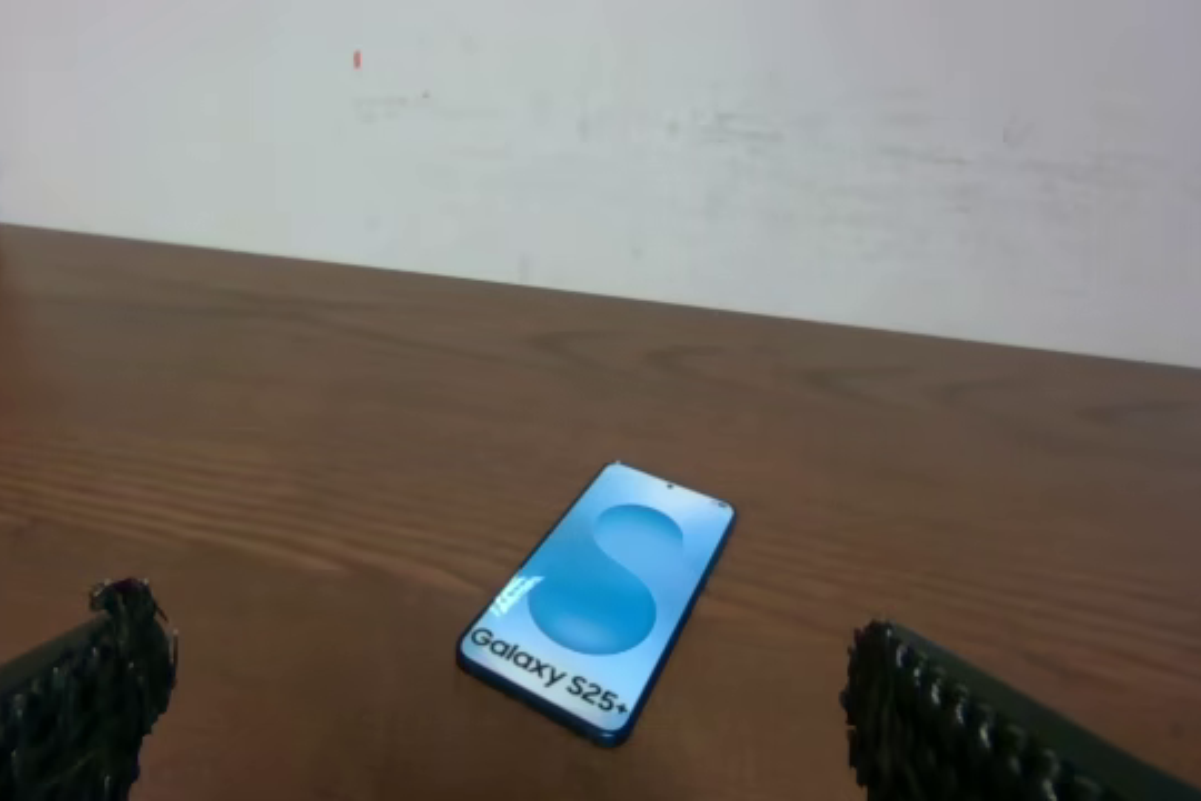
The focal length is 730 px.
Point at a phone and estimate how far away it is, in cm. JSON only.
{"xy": [566, 644], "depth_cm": 29.1}
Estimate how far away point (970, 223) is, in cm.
54.3
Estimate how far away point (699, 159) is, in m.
0.543
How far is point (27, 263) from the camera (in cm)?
57.5
